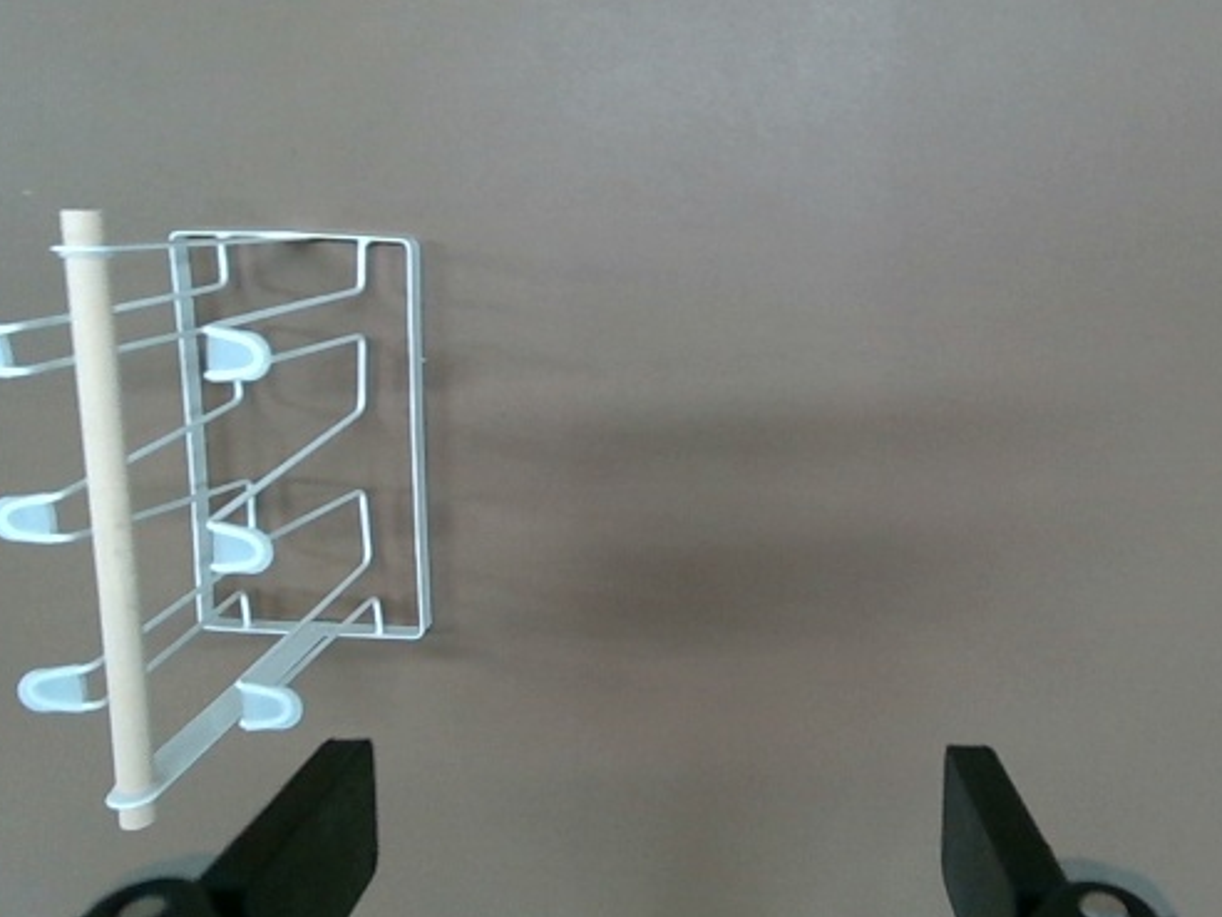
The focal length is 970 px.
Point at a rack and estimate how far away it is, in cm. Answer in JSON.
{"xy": [289, 329], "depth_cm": 52.4}
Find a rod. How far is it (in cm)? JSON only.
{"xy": [85, 249], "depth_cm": 33.3}
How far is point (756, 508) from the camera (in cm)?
53.5
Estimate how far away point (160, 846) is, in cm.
59.4
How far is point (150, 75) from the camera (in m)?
0.500
